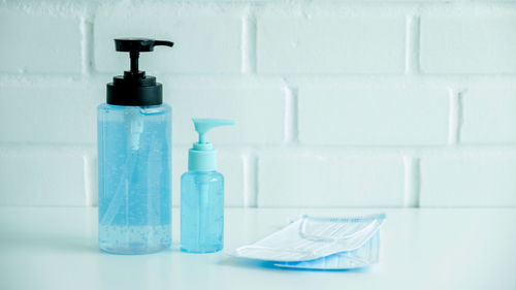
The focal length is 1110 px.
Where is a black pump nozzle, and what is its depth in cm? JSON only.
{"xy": [135, 77], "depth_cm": 115.4}
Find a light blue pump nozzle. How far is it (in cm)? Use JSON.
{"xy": [204, 148], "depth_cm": 116.3}
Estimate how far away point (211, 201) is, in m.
1.184
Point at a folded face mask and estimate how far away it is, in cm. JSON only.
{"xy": [320, 244], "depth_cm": 119.3}
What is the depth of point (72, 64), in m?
1.384
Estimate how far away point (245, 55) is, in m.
1.385
